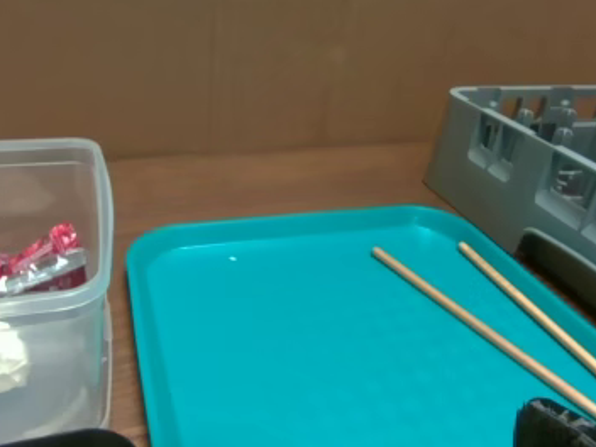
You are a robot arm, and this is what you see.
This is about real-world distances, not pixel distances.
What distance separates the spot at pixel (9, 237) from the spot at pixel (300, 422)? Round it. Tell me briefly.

Just about 24 cm.

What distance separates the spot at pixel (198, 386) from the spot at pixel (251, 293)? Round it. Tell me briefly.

Just about 10 cm.

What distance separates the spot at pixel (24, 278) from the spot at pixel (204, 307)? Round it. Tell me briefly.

Just about 12 cm.

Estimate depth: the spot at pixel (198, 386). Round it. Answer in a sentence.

It's about 32 cm away.

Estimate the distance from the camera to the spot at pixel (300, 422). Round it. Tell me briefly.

Approximately 31 cm.

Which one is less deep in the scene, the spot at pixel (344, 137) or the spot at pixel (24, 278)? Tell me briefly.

The spot at pixel (24, 278), by the look of it.

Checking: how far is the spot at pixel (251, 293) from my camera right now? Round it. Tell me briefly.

Roughly 40 cm.

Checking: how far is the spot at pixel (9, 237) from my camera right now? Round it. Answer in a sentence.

It's roughly 38 cm from the lens.

